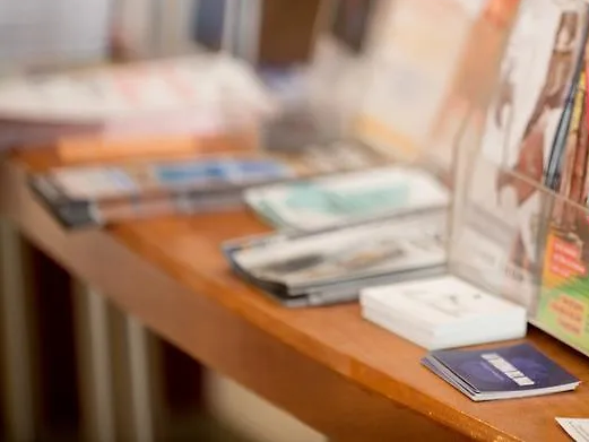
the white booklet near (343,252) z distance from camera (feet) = 4.3
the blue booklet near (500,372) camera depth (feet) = 3.9
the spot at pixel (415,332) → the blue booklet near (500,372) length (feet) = 0.2
